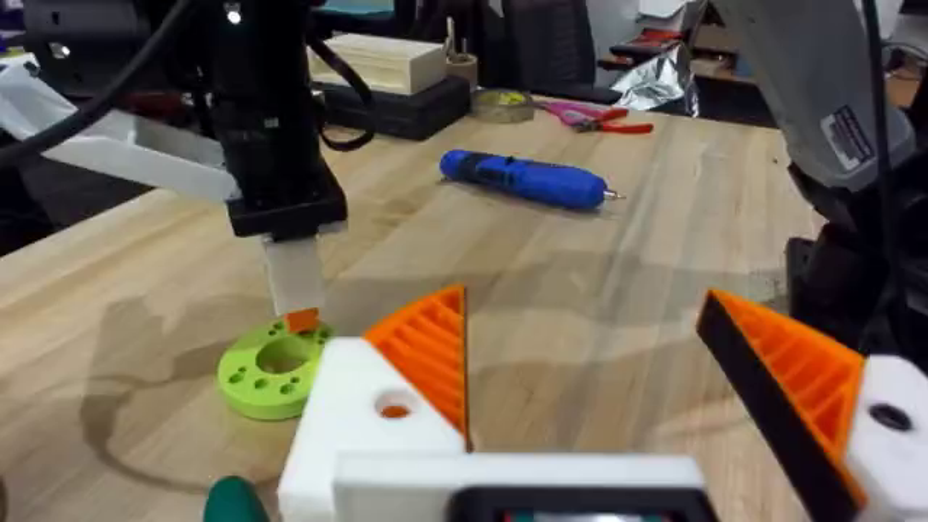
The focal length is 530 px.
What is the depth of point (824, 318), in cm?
42.6
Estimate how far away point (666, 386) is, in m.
0.384
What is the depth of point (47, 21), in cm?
25.4
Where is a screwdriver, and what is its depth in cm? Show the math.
Location: (522, 179)
Edges: (441, 162), (616, 197)
Apparent size = √((616 − 441)² + (197 − 162)²) = 178 px
Actual size ≈ 21.6 cm
Distance = focal length × actual size / apparent size = 530 × 21.6 / 178 = 64.3 cm
